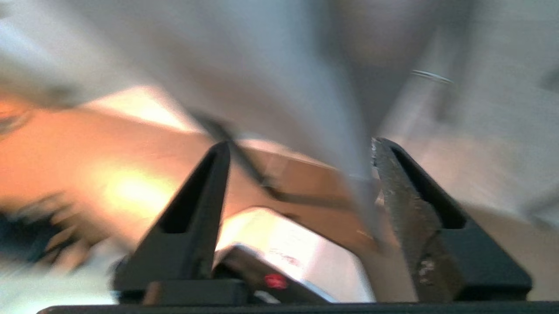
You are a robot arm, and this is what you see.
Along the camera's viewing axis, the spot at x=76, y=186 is 1.33 m out.
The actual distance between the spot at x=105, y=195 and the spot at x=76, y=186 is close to 0.23 m.
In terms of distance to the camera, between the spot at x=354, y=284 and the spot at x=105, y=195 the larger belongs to the spot at x=105, y=195.
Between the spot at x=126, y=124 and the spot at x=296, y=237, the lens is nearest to the spot at x=296, y=237.
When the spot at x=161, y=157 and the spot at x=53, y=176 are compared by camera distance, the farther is the spot at x=53, y=176.
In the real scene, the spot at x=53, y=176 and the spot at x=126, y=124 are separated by 0.48 m, point to point.
